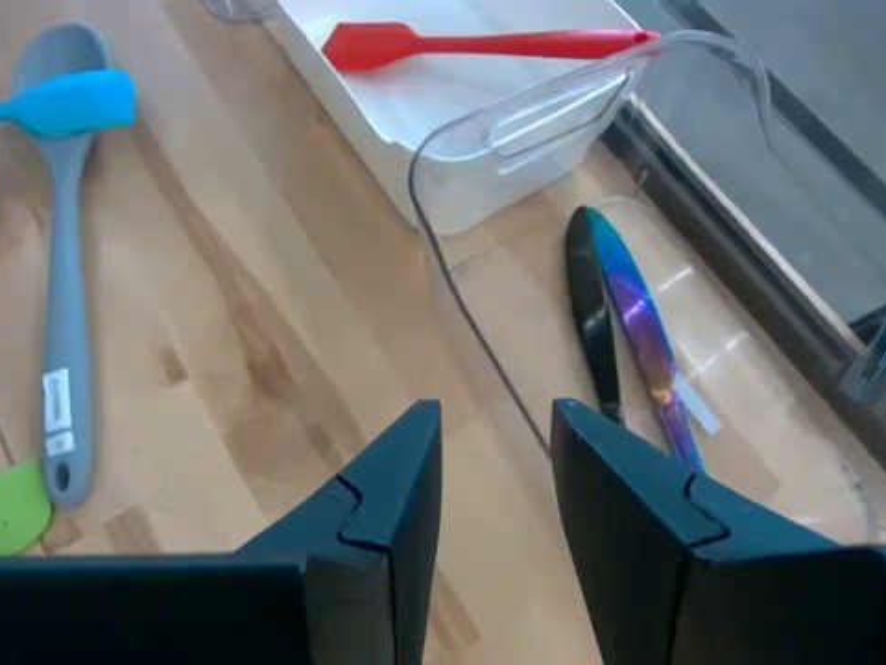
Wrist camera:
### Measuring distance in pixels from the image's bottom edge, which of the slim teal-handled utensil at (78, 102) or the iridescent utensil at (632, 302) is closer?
The iridescent utensil

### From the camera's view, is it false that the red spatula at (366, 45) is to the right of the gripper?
Yes

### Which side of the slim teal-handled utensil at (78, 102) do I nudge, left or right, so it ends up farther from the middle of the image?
Right

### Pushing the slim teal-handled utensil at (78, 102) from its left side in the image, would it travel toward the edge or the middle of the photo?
The middle

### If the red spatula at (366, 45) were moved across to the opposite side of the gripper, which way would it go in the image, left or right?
Right

